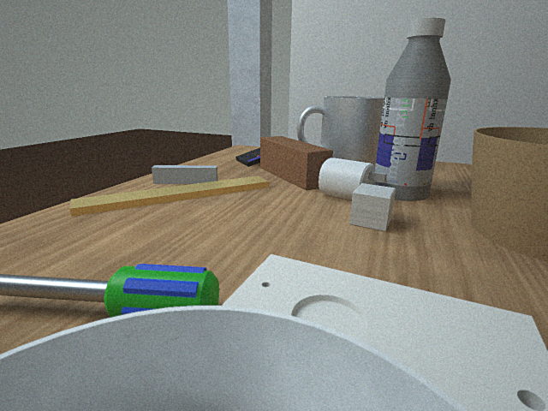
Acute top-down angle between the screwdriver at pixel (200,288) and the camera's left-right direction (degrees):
5
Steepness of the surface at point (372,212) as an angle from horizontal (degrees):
90
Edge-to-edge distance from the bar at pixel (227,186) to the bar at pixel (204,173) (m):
0.01
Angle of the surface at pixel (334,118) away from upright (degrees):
0
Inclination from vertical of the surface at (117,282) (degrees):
58
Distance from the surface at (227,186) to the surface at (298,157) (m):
0.08
